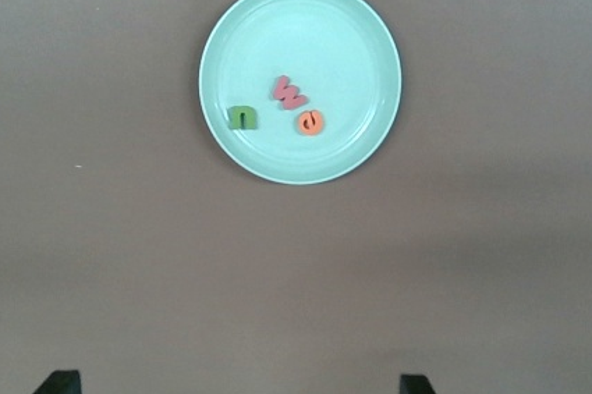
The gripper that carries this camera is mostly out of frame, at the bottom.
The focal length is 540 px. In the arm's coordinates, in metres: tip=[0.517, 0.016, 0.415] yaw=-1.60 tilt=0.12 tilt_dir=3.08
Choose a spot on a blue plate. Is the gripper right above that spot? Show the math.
Blue plate: pixel (307, 35)
Going straight down, the gripper lands at: (267, 154)
Error right in the image ≈ 0.042 m
Error up in the image ≈ 0.119 m
Image right, in the arm's axes = (cos(yaw), sin(yaw)) = (cos(-1.60), sin(-1.60)) = (-0.029, -1.000)
Image up, in the arm's axes = (-sin(yaw), cos(yaw)) = (1.000, -0.029)
Move = error right × image right + error up × image up = 0.042 × (-0.029, -1.000) + 0.119 × (1.000, -0.029) = (0.118, -0.045) m
New position = tip + move = (0.517, 0.016) + (0.118, -0.045) = (0.635, -0.029) m
Distance to move = √(0.118² + (-0.045)²) = 0.126 m
Lined up (within 0.02 m)? 0.126 ≥ 0.02, so no
